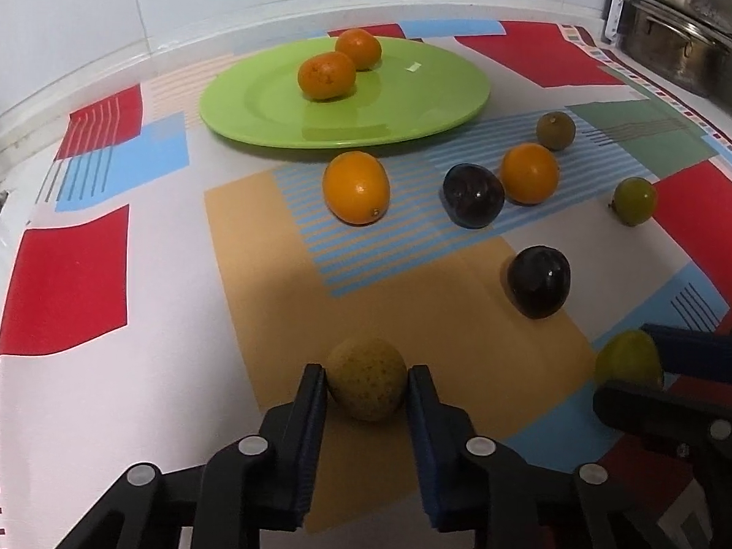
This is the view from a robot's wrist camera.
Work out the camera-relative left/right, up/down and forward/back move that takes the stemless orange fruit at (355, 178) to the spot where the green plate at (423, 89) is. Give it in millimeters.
right by 49, up by 103 and forward by 102

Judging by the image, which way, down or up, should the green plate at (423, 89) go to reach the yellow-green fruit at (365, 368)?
down

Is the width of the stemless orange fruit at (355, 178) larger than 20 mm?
yes

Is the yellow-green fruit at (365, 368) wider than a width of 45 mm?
no

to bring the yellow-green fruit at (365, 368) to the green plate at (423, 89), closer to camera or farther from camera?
farther

